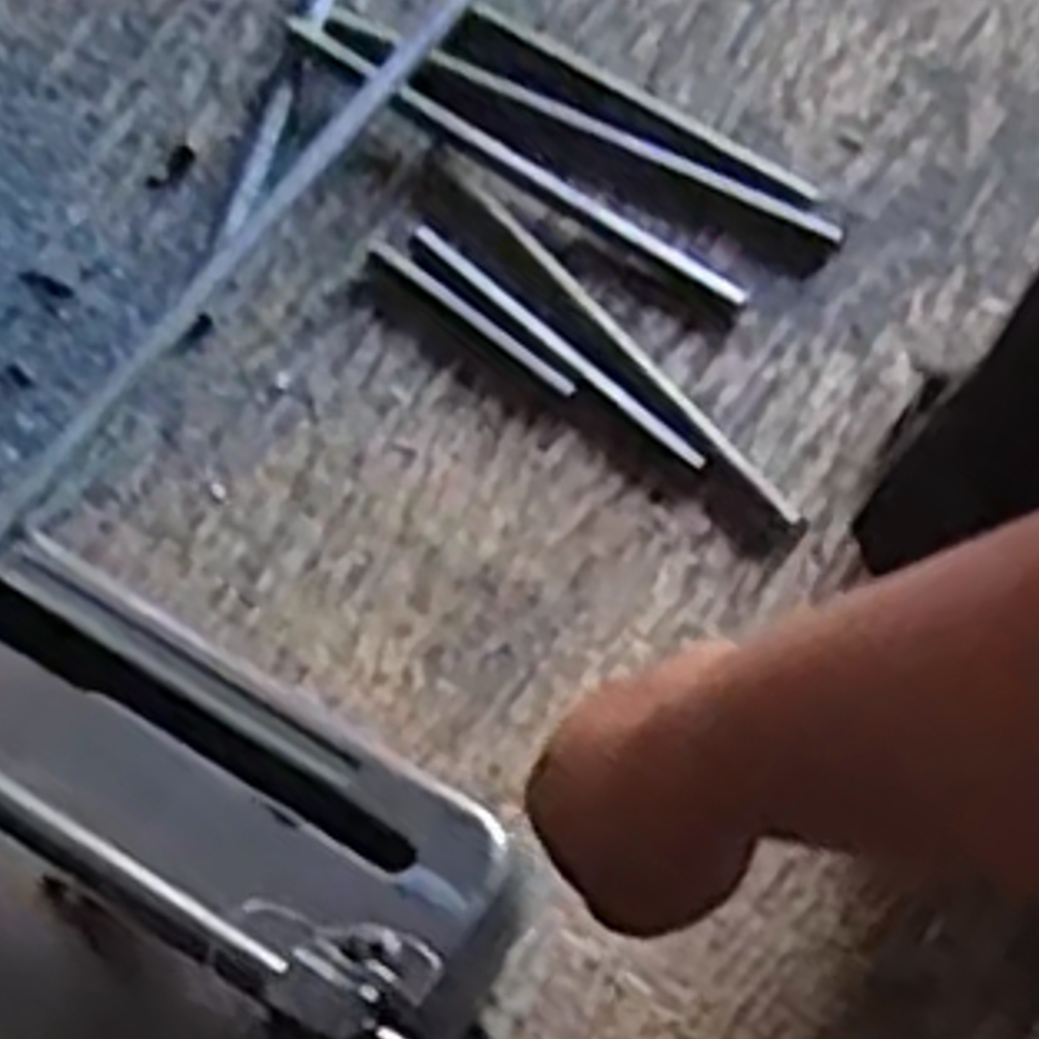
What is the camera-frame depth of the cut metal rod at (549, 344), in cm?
79.4
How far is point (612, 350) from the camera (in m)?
0.792
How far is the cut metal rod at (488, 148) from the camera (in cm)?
81.9
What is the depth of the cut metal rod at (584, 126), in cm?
82.7
